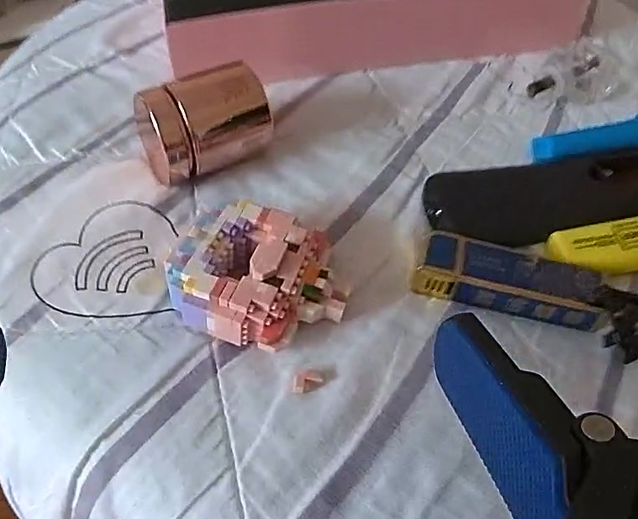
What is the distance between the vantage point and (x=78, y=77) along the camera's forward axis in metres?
0.277

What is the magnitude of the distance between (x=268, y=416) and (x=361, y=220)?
0.300 feet

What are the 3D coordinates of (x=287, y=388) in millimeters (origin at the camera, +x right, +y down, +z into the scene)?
(-9, 42, 165)

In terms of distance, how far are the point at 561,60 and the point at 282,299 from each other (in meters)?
0.266

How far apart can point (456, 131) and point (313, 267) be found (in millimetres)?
125

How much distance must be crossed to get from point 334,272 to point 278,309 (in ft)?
0.117

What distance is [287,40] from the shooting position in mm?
263

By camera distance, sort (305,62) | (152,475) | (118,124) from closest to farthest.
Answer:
1. (152,475)
2. (118,124)
3. (305,62)

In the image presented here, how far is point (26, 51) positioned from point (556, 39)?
383 mm

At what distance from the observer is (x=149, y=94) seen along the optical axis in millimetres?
202

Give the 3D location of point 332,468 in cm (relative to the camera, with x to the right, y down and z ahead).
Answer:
(0.6, 6.3, 14.8)

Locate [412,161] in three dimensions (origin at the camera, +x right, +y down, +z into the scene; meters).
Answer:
(0.045, -0.045, 0.239)

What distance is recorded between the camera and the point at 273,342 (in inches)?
6.66

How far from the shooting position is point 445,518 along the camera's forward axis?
5.49 inches

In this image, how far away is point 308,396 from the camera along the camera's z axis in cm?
16.3

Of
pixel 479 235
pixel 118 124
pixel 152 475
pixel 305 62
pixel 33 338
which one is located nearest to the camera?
pixel 152 475

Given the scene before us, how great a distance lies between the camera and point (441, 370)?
0.115m

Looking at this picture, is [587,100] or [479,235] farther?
[587,100]

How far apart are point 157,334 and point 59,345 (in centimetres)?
3.7

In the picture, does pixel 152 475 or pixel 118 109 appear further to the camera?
pixel 118 109

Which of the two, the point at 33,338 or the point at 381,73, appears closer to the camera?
the point at 33,338

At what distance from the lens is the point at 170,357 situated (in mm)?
170

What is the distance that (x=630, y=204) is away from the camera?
212 millimetres
